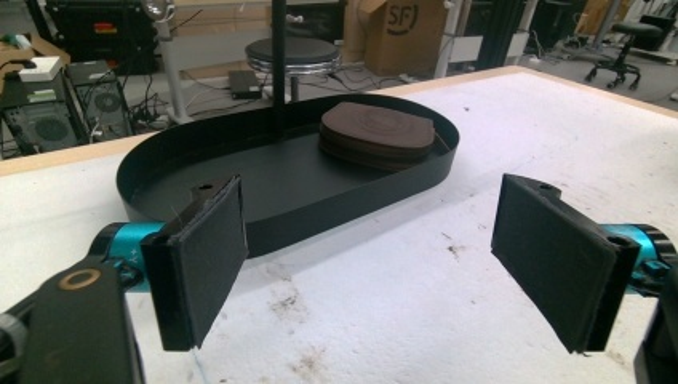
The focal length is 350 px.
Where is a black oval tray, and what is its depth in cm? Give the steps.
Position in the image: (309, 191)
Edge pixels: (125, 209), (457, 142)
Size in the image = sqrt((457 - 125)^2 + (209 - 142)^2) = 339 px
True size ≈ 28.2 cm
Depth = focal length * true size / size in the image = 350 * 28.2 / 339 = 29.1 cm
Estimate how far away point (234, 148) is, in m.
0.331
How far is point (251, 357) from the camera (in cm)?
17.1
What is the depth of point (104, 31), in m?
2.085
